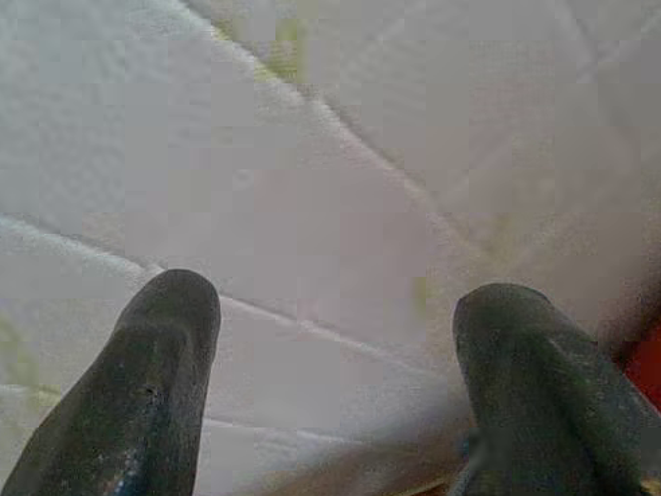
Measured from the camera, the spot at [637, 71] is 11.6 in away.
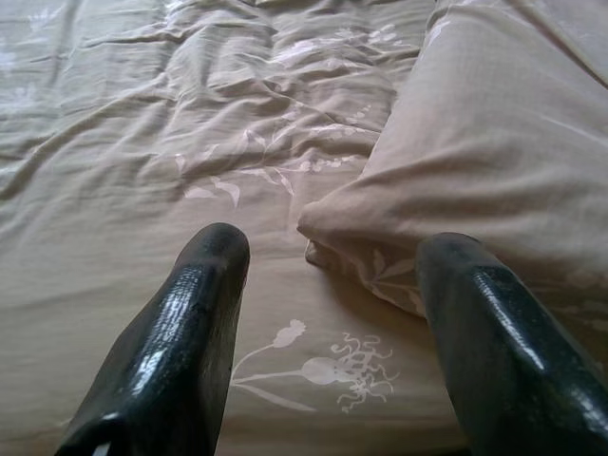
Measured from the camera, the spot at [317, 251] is 13.7 in away.
